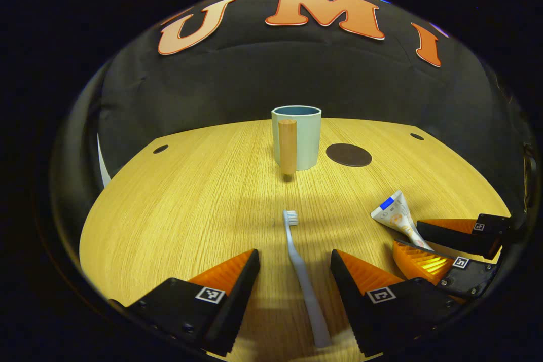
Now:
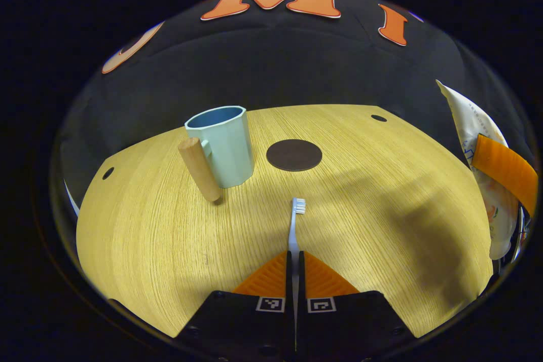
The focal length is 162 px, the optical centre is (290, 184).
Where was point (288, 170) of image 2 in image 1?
[345, 165]
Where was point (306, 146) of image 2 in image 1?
[358, 150]
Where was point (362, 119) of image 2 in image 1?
[403, 136]
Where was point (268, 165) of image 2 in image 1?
[329, 159]
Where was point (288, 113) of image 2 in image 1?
[341, 124]
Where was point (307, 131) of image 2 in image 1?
[357, 139]
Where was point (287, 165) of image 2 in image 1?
[344, 161]
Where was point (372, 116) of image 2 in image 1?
[411, 134]
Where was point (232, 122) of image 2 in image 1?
[314, 116]
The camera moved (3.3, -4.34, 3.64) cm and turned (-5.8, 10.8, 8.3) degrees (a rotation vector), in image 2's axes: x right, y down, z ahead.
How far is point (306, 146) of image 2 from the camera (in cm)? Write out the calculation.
Match in image 1: (358, 150)
Lens distortion: too large to triangulate
Depth ≈ 22.4 cm
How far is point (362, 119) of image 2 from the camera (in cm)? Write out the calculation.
Match in image 1: (403, 136)
Lens distortion: too large to triangulate
Depth ≈ 32.4 cm
